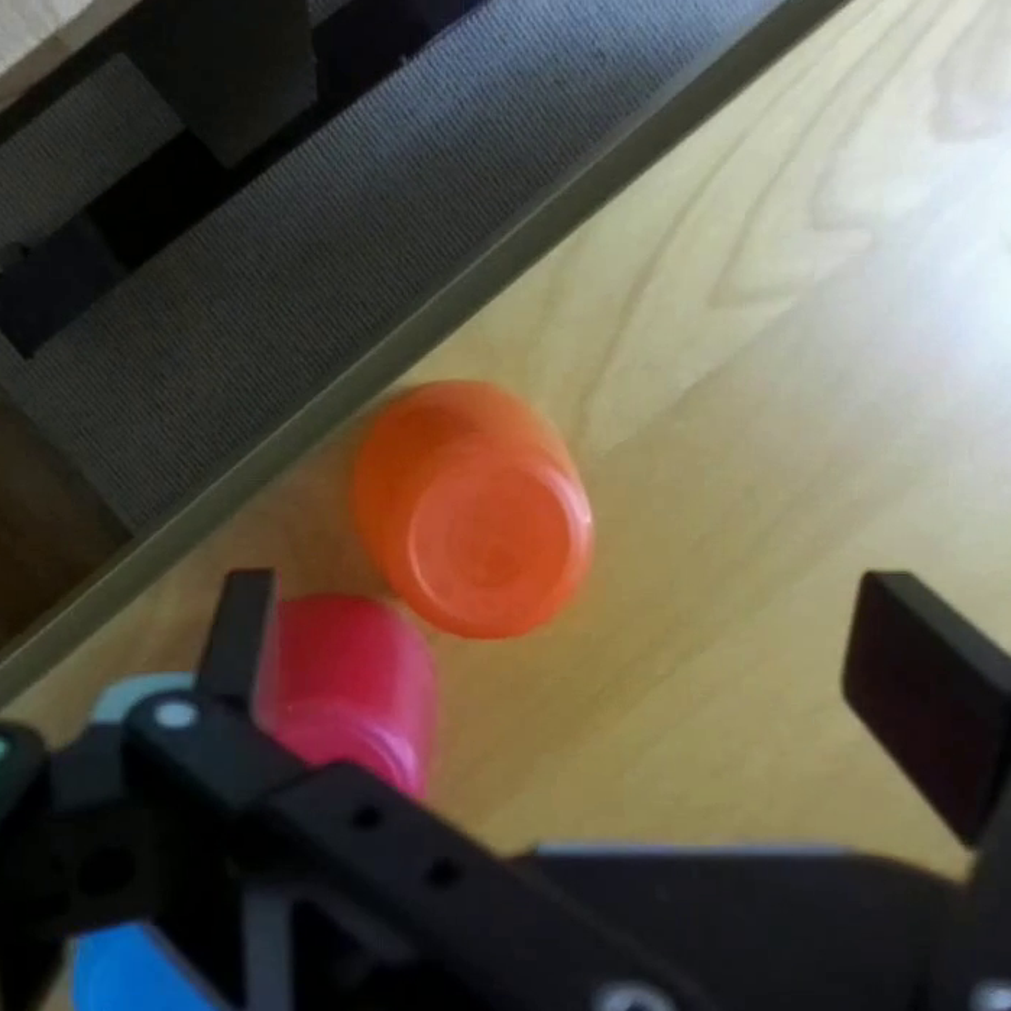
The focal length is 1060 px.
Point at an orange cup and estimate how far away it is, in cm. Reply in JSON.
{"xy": [470, 502], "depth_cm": 27.6}
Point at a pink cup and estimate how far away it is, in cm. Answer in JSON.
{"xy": [347, 690], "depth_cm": 30.5}
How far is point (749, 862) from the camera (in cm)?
9.5
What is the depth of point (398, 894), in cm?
8.2
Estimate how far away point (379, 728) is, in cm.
29.4
